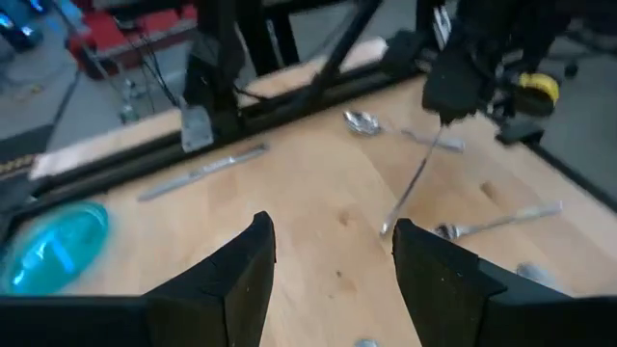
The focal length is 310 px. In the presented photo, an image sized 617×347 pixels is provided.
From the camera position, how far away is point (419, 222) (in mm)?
358

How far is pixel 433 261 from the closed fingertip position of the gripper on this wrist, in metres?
0.04

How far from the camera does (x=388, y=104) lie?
1.688 ft

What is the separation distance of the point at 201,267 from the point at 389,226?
31.9 centimetres

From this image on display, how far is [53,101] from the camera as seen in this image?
100.84 inches

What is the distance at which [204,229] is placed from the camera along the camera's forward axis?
0.41m

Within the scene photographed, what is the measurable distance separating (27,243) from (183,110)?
307 mm

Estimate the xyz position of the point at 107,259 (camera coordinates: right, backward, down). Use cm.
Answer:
(-26.7, -40.7, 10.9)

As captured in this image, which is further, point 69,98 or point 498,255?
point 69,98

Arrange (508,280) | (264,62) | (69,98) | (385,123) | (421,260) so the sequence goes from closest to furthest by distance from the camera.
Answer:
(508,280) → (421,260) → (385,123) → (264,62) → (69,98)

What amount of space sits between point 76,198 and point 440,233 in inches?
21.01

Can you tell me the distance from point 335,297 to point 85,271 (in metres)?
0.33

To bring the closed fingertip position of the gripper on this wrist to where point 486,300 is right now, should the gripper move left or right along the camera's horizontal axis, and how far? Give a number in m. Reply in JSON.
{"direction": "right", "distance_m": 0.024}

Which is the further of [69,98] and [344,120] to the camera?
[69,98]

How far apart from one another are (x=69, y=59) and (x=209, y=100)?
3.66 m

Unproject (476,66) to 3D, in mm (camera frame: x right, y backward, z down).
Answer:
(156, -293, -103)

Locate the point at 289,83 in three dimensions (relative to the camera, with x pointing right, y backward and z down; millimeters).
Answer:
(-42, -609, -182)

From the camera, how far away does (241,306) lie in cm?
6.5

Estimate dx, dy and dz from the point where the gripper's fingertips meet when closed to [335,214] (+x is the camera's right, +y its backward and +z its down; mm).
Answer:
(19, -278, 28)

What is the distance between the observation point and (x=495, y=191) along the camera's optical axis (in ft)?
1.20

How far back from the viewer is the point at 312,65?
64.0 cm

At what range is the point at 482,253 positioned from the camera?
12.55 inches

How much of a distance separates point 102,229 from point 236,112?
0.26 metres

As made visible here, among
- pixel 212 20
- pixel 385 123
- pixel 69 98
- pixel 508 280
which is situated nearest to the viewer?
pixel 508 280

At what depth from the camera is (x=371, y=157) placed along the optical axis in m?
0.44

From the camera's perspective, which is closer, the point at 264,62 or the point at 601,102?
the point at 264,62

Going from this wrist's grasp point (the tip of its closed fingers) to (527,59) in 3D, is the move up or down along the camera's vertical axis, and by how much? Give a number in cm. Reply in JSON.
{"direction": "up", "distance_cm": 13.6}
